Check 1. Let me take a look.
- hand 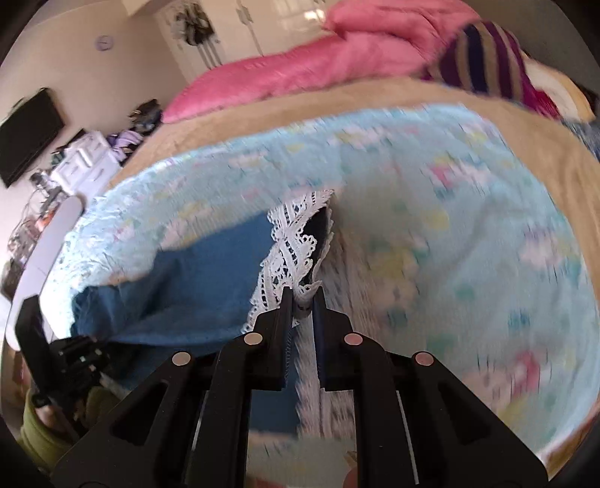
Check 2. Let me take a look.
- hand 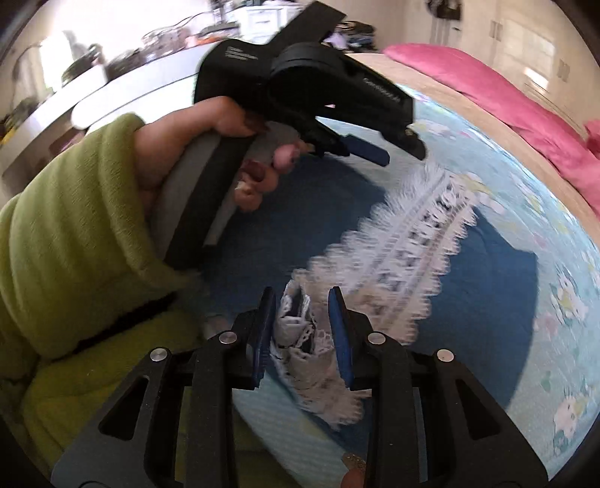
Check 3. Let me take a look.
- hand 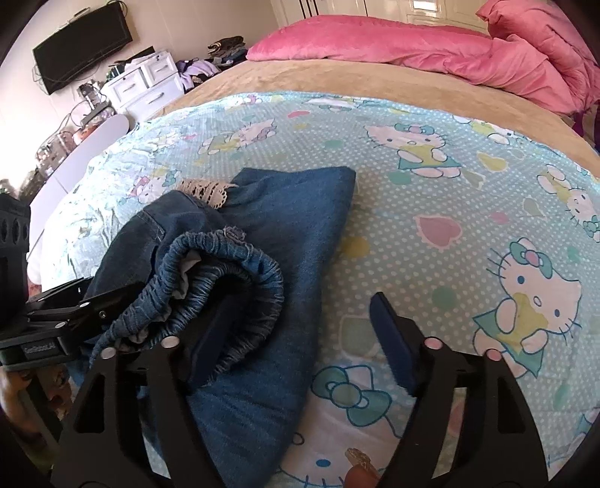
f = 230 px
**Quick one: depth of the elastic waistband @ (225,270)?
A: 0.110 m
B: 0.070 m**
A

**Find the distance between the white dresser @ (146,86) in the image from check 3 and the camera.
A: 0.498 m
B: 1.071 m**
B

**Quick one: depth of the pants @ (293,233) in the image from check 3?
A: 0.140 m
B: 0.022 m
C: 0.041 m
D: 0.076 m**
A

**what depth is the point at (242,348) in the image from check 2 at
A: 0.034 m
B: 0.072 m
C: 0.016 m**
B

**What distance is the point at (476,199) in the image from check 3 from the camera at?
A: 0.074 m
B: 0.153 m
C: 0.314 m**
B

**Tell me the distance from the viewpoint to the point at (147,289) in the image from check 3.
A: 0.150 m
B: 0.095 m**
B

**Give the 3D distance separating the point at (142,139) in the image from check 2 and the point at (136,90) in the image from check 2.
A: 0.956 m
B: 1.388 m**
B

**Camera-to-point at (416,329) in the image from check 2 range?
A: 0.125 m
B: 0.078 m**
A

